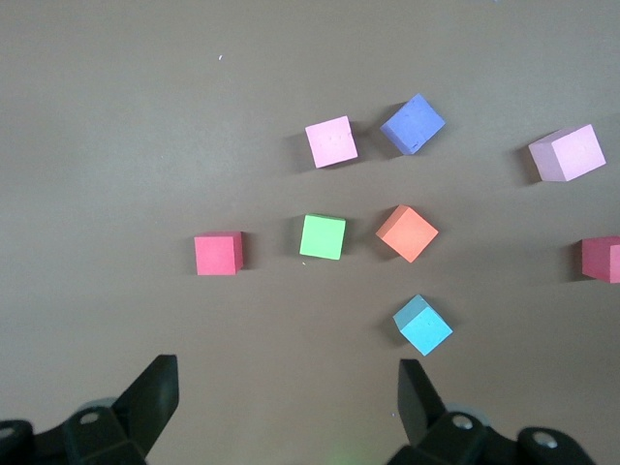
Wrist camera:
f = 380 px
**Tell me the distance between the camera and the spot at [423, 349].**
22.9 inches

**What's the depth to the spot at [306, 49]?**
22.6 inches

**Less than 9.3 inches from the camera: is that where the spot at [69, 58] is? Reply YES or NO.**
NO

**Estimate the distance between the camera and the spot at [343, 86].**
22.9 inches

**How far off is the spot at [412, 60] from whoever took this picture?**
22.6 inches

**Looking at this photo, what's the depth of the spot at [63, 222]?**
24.5 inches

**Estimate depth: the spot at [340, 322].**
25.3 inches

